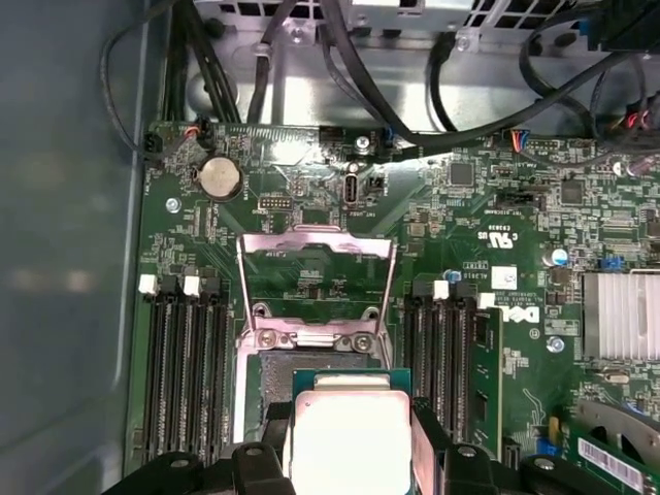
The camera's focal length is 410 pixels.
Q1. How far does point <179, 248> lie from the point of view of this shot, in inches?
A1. About 8.1 inches.

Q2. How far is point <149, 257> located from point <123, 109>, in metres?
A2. About 0.071 metres.

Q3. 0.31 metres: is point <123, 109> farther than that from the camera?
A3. No.

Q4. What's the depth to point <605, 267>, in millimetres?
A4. About 204 millimetres.

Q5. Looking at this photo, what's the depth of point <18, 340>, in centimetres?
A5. About 12.8 centimetres.

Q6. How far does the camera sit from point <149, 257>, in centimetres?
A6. About 20.5 centimetres.

